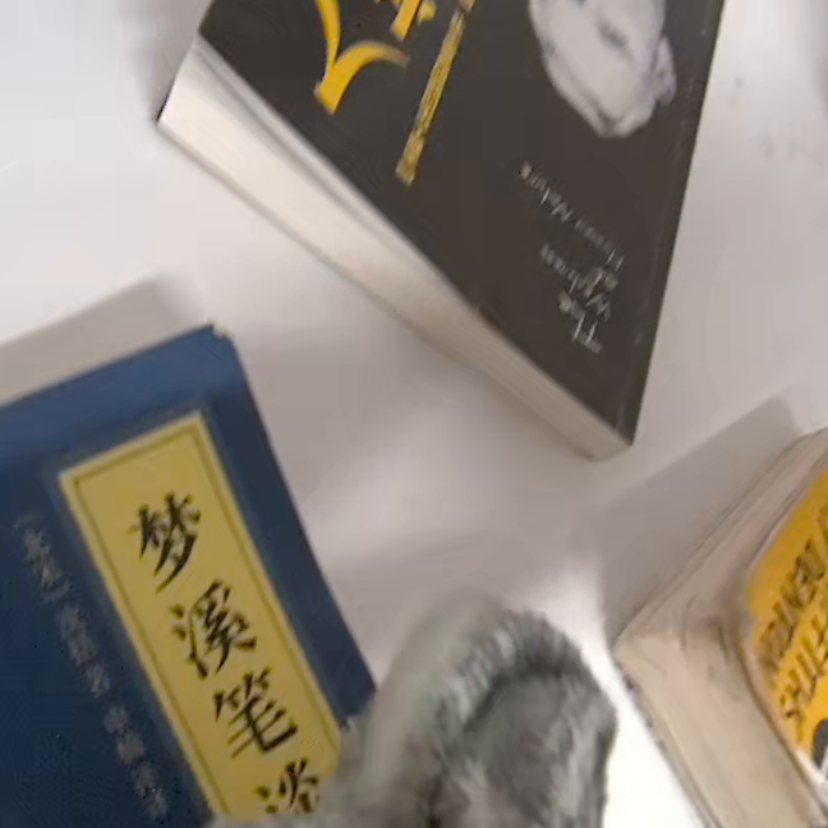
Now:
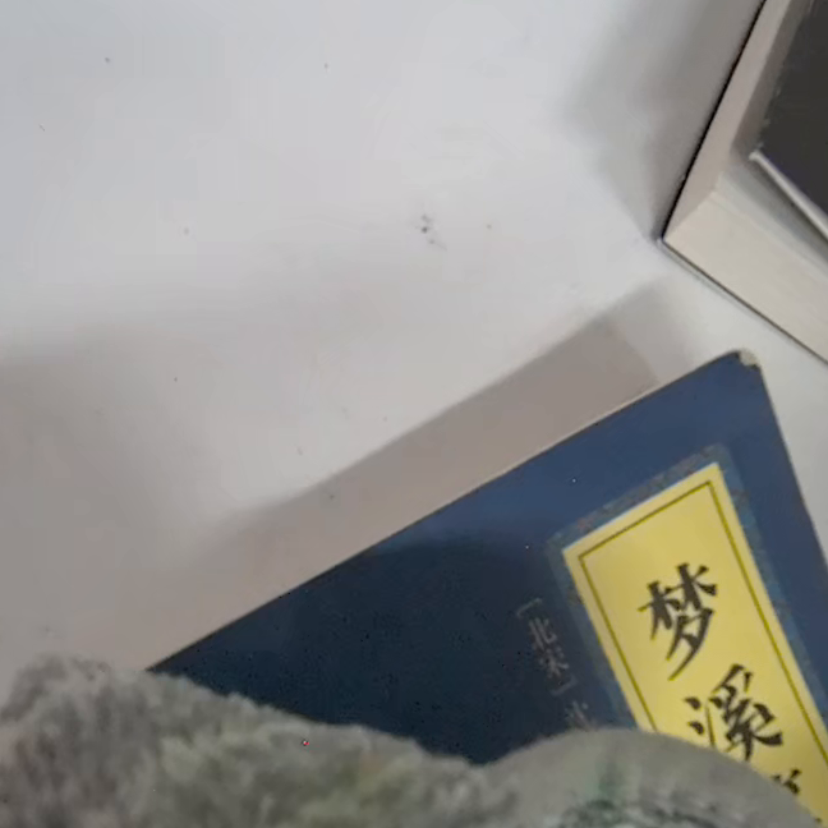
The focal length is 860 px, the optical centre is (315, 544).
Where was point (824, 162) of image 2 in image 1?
[258, 59]
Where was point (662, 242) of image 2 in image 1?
[158, 125]
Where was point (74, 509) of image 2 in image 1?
out of view
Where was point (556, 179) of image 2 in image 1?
[58, 60]
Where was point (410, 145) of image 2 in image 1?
out of view
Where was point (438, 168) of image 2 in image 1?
out of view
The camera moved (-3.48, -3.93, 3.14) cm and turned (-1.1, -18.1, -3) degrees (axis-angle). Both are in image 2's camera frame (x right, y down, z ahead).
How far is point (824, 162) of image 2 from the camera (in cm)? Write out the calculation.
Match in image 1: (258, 59)
Lens distortion: small, but non-square pixels can throw off triangulation
Estimated depth ≈ 14.4 cm
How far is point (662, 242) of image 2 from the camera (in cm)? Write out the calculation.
Match in image 1: (158, 125)
Lens distortion: small, but non-square pixels can throw off triangulation
Estimated depth ≈ 16.2 cm
